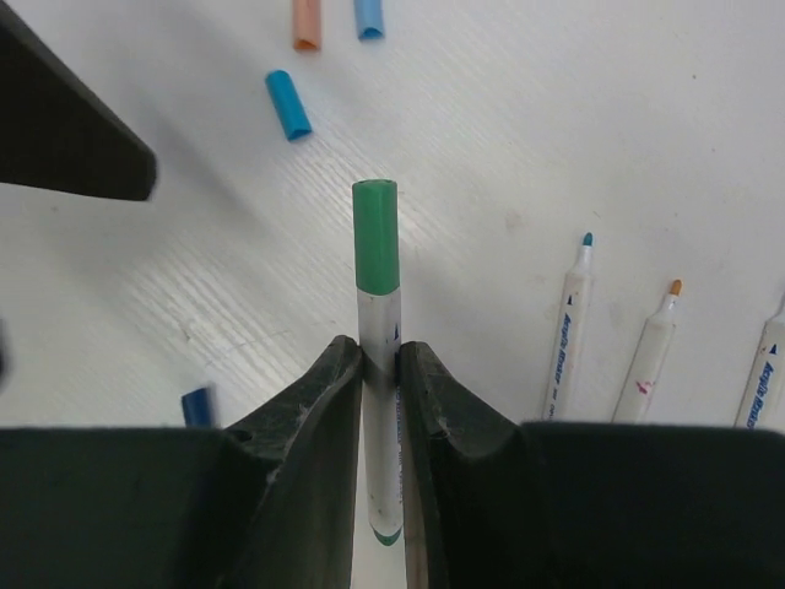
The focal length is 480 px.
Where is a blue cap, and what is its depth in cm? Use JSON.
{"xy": [292, 117], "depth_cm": 22.2}
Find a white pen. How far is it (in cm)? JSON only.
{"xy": [660, 325], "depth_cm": 22.5}
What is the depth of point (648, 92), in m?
0.226
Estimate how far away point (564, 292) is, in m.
0.228
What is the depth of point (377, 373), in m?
0.141
